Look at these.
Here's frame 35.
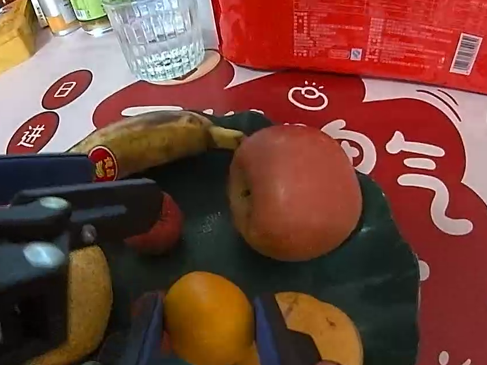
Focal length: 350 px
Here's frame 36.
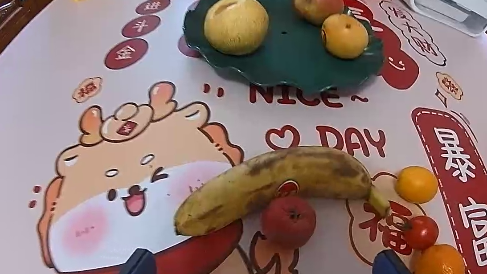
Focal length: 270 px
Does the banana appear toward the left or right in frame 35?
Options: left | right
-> left
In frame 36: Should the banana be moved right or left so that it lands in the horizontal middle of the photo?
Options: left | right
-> left
